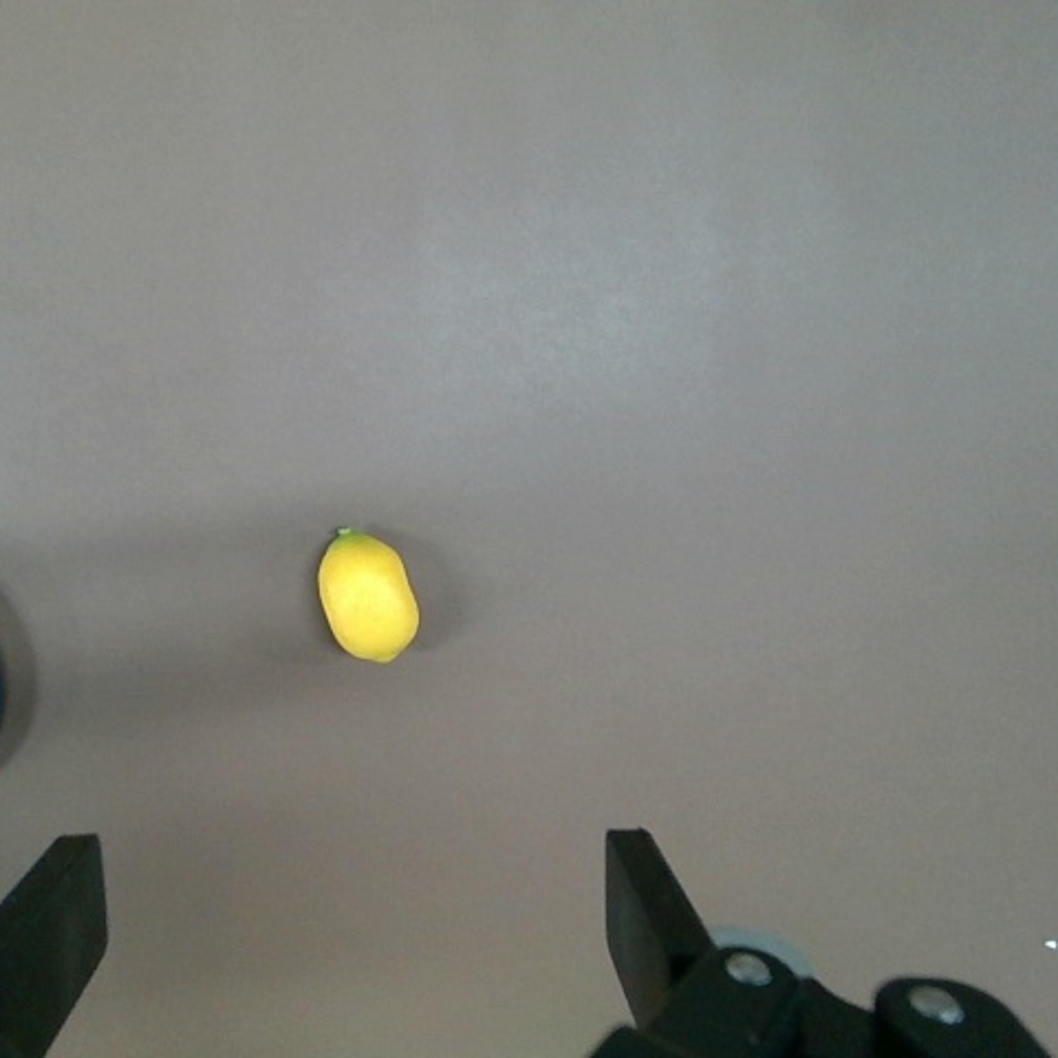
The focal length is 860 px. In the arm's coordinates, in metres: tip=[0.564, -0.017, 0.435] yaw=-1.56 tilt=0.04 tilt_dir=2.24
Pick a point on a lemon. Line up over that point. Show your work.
Lemon: at (366, 594)
Where the gripper would land: (409, 530)
Gap right in the picture ≈ -0.026 m
Gap up in the picture ≈ -0.033 m
Picture right, in the arm's axes = (cos(yaw), sin(yaw)) = (cos(-1.56), sin(-1.56)) = (0.011, -1.000)
Picture up, in the arm's axes = (-sin(yaw), cos(yaw)) = (1.000, 0.011)
Move = gap right × picture right + gap up × picture up = -0.026 × (0.011, -1.000) + (-0.033) × (1.000, 0.011) = (-0.033, 0.026) m
Target = tip + move = (0.564, -0.017) + (-0.033, 0.026) = (0.531, 0.009) m
Distance to move = √((-0.033)² + 0.026²) = 0.042 m
Lined up to begin with (within 0.02 m)? 0.042 ≥ 0.02, so no
